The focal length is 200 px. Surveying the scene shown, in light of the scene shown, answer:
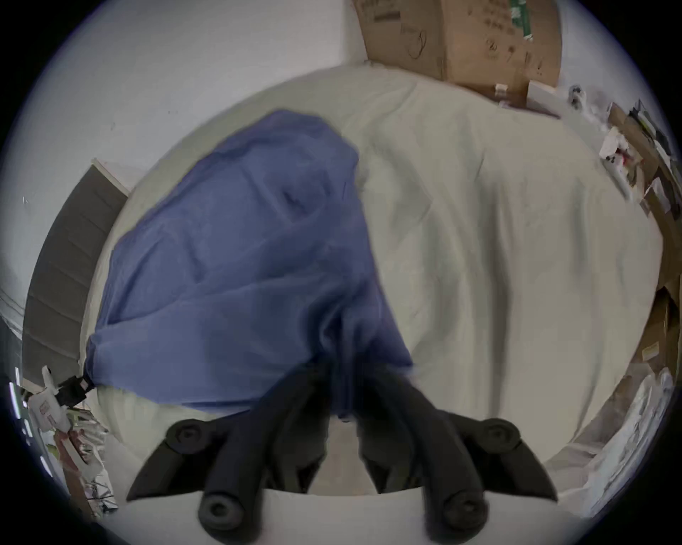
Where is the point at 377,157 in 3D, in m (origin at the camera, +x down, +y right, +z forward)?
(-0.119, 0.037, 0.184)

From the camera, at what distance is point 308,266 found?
0.505 feet

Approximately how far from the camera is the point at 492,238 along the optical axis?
120mm

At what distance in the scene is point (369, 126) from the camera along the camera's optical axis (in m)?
0.216

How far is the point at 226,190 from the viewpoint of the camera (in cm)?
21.8

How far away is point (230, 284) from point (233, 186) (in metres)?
0.134

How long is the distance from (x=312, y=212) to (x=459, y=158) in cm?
15.9

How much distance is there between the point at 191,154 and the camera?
0.391 metres

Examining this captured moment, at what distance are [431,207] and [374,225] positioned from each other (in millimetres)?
48

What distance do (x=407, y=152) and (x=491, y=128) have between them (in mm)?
157

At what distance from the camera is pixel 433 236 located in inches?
5.22

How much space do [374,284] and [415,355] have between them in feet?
0.168

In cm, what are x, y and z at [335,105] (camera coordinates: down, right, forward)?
(-30.0, -1.0, 27.9)

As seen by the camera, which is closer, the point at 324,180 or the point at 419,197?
the point at 419,197

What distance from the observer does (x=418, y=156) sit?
17.2 cm

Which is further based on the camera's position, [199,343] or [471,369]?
[199,343]

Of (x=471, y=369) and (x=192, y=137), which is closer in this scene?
(x=471, y=369)

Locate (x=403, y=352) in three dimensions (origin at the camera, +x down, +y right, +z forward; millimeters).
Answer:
(46, 36, 107)

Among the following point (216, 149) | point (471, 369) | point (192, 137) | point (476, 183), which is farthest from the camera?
point (192, 137)

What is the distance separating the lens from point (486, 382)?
0.280 ft

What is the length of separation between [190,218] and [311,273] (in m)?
0.207

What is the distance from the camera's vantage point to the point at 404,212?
147 mm

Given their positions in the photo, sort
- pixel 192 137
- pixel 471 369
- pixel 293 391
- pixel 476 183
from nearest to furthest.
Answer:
pixel 293 391 < pixel 471 369 < pixel 476 183 < pixel 192 137
